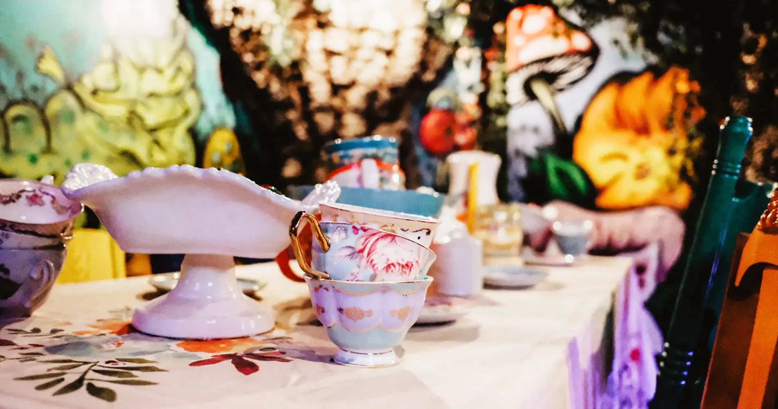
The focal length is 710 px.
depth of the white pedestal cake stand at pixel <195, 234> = 23.6 in
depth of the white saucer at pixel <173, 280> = 33.8 in
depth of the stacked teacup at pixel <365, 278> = 21.5 in
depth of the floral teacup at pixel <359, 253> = 21.5 in
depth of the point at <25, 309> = 26.5 in
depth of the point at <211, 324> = 24.3 in
